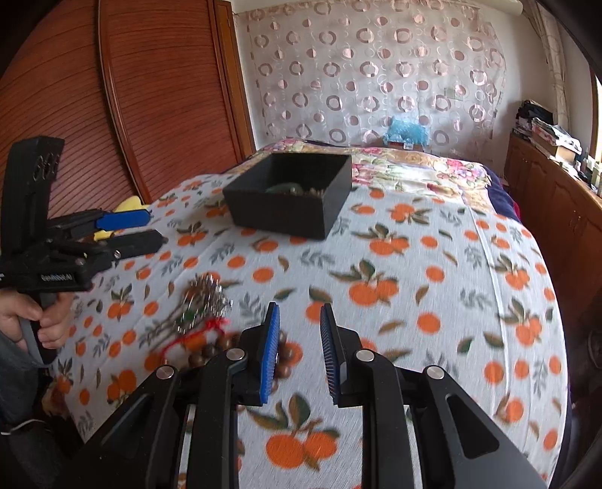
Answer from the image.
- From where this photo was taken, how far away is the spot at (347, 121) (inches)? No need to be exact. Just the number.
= 70
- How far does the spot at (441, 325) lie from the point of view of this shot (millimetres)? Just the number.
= 158
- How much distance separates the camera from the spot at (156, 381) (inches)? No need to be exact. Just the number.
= 2
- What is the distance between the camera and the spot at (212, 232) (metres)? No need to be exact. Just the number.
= 0.30
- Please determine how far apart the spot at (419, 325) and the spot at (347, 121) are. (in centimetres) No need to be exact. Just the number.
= 206
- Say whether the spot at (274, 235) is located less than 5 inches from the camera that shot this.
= no
